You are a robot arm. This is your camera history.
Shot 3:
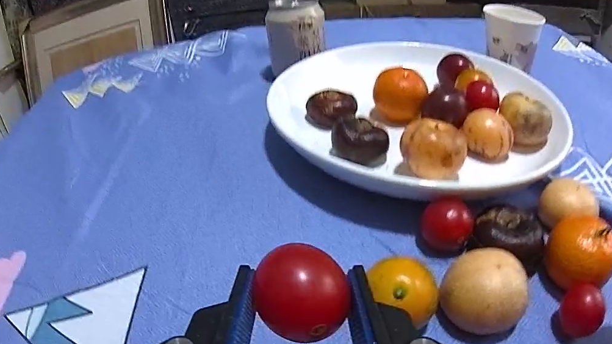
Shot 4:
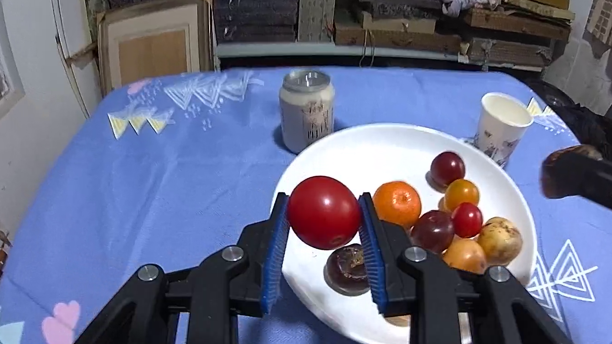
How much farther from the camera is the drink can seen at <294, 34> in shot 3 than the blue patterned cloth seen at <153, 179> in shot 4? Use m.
0.074 m
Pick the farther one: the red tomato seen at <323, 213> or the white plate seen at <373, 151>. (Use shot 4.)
The white plate
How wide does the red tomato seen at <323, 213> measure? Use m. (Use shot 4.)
Approx. 0.030 m
